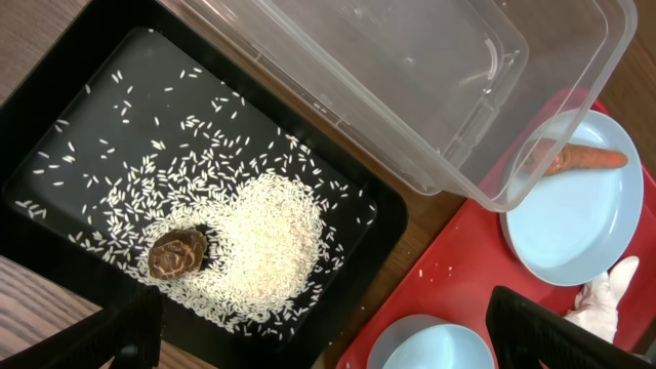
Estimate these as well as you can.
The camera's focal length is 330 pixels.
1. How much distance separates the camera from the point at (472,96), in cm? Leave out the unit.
32.2
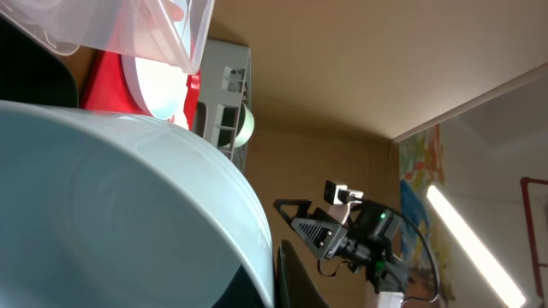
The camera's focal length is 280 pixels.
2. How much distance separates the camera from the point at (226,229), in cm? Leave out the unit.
6.0
